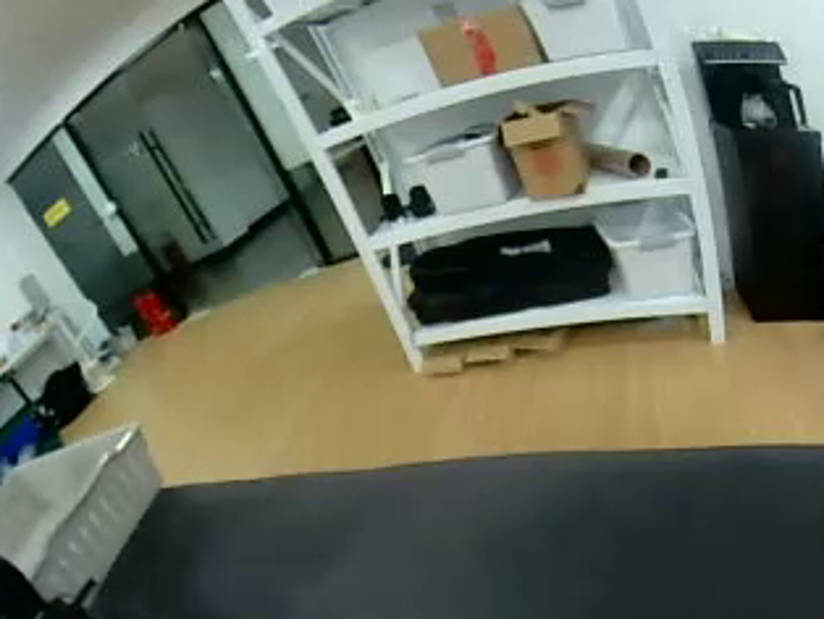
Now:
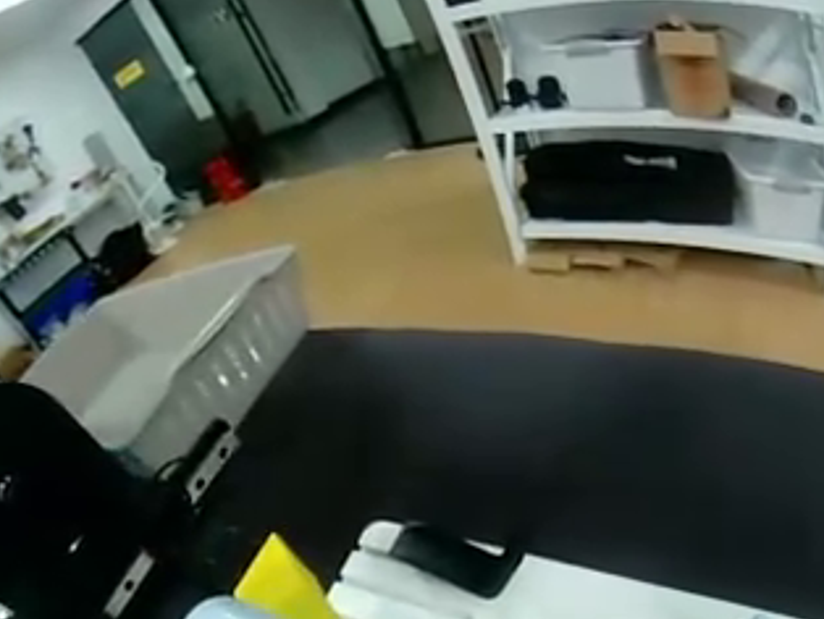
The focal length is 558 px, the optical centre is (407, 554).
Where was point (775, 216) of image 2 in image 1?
[647, 276]
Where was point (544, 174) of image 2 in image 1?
[428, 281]
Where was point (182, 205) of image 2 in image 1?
[116, 342]
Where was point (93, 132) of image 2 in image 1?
[27, 273]
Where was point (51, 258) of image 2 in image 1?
out of view
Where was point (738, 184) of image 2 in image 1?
[609, 253]
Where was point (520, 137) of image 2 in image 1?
[405, 248]
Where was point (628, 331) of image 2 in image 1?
[518, 420]
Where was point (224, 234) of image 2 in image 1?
[159, 368]
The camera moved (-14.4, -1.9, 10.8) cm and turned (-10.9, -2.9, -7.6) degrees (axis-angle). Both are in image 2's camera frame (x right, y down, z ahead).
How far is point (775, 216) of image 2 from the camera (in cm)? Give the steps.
Match in image 1: (647, 276)
Lens distortion: too large to triangulate
Depth ≈ 120.8 cm
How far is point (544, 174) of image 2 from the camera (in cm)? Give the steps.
Match in image 1: (428, 281)
Lens distortion: too large to triangulate
Depth ≈ 153.9 cm
